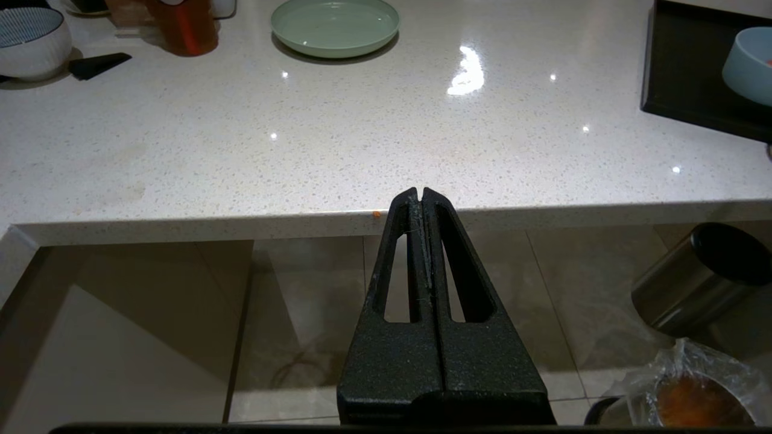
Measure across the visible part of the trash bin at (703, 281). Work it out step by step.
Actual span ~ 22.0 cm
Endpoints: (678, 243), (723, 312)
Span in the image = sqrt((723 - 678)**2 + (312 - 243)**2) = 82 px
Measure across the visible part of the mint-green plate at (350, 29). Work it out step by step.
Actual span ~ 19.0 cm
Endpoints: (272, 29), (398, 29)
Span in the image = 398 - 272 = 126 px
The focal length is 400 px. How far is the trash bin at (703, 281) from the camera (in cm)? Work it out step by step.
Depth = focal length * actual span / span in the image = 400 * 22.0 / 82 = 107.3 cm
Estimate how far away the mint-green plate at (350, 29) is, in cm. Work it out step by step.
Depth = focal length * actual span / span in the image = 400 * 19.0 / 126 = 60.3 cm
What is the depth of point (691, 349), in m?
0.860
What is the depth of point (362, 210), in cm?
39.3
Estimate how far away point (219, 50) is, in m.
0.584
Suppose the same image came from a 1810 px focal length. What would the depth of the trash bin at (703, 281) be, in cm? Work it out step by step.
Depth = focal length * actual span / span in the image = 1810 * 22.0 / 82 = 485.6 cm
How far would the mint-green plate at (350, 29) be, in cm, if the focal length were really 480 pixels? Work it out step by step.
Depth = focal length * actual span / span in the image = 480 * 19.0 / 126 = 72.4 cm
